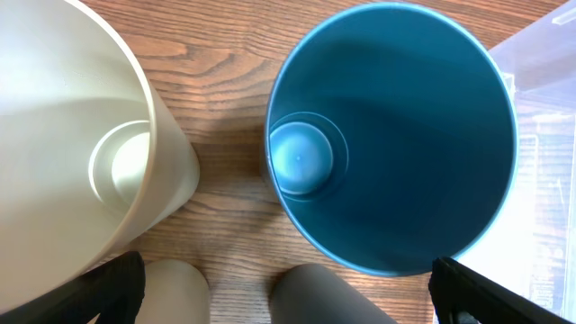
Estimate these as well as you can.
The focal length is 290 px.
Is a rightward move in the image the correct choice for getting from the blue cup at <391, 139> to the beige cup at <99, 161>?
A) no
B) yes
A)
To push the blue cup at <391, 139> away from the beige cup at <99, 161>, which side of the blue cup at <391, 139> does my hand go on, right or left, from the camera's view?
A) left
B) right
A)
